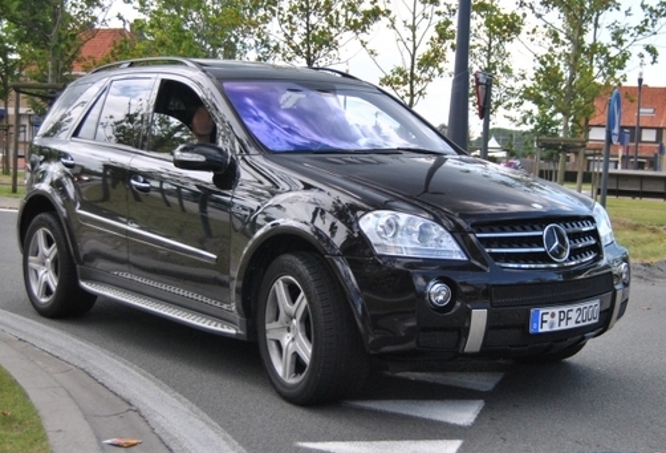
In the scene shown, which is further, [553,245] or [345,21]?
[345,21]

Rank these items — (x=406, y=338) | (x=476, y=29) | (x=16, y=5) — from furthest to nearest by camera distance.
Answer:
(x=476, y=29) → (x=16, y=5) → (x=406, y=338)

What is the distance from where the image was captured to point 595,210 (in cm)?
557

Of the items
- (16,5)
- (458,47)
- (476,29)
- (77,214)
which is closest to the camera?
(77,214)

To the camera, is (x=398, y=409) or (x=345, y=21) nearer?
(x=398, y=409)

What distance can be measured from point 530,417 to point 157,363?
2362 millimetres

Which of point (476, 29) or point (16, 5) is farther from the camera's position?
point (476, 29)

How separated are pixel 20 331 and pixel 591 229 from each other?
12.9 ft

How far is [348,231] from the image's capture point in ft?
15.7

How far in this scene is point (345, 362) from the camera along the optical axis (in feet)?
15.9

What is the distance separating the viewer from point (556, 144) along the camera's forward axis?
818 inches

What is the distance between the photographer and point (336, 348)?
4.81m

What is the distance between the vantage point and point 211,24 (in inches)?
1200

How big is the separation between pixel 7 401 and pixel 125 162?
2.18 metres

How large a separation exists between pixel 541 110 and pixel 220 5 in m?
11.5

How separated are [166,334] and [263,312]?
1936 mm

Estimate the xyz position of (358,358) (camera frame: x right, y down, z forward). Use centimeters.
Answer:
(13, 65, 489)

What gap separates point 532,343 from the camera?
4.83 metres

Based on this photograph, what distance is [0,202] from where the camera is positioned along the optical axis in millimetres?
18003

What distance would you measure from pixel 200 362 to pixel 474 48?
1208 inches

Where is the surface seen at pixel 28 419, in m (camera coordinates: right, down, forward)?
(-1.36, 0.86, 4.47)

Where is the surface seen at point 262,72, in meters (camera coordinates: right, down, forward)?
(-0.46, -1.00, 6.43)

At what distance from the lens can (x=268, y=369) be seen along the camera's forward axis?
5.32 metres
